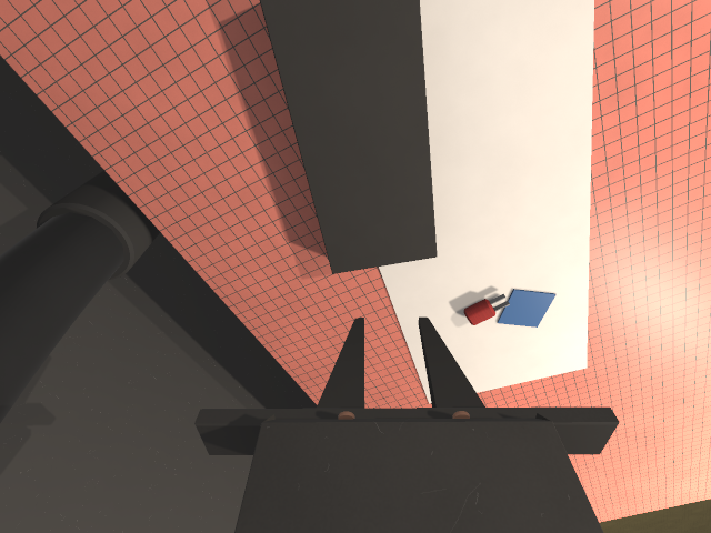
Measured along the approach axis, the fingertips are short of the box near (359, 123) by twenty centimetres.
Measured from the fingertips, the charger near (483, 310) is thirty-one centimetres away.
For alignment with the tile near (526, 308), the direction of travel is right.
The forward offset of the tile near (526, 308) from the gripper's fingertips along the gripper's pointing direction is twenty-three centimetres.
Only counting the approach direction, the point at (649, 120) is forward of the fingertip plane by twenty-four centimetres.
Compared with the fingertips, the point at (247, 243) sits off to the side by fourteen centimetres left.
The lateral shift required before the jaws line up with the point at (7, 33) is twenty-nine centimetres left.
